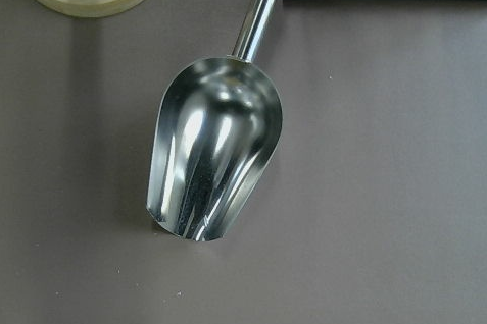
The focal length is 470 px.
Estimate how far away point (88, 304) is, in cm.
39.3
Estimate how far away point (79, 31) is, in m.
0.409
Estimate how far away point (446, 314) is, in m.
0.399
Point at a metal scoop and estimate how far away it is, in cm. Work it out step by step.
Position in the image: (211, 174)
Endpoints: (161, 100), (281, 117)
Span in pixels = √((281 − 161)² + (117 − 100)²) = 121 px
True span ≈ 9.5 cm
Distance = focal length × true span / span in pixels = 470 × 9.5 / 121 = 36.9 cm
